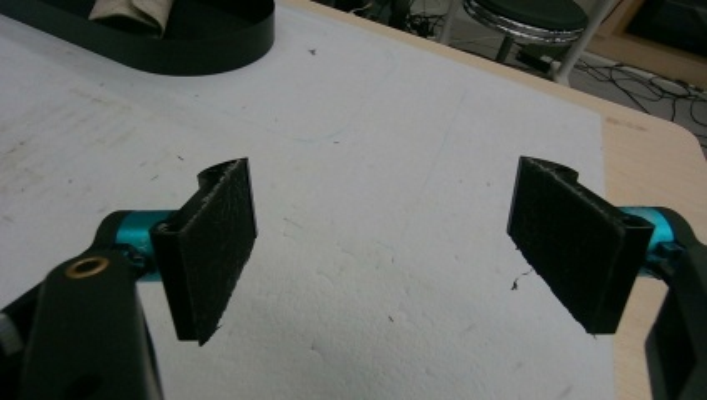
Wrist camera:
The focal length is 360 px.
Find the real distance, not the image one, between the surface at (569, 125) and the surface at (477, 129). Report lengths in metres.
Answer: 0.092 metres
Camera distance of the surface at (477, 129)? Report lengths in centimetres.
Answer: 29.5 centimetres
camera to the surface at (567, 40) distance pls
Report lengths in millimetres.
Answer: 869 millimetres
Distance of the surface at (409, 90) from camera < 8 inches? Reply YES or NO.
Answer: NO
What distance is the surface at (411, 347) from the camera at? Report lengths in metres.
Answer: 0.168 metres
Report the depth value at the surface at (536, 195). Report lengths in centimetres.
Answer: 10.0 centimetres
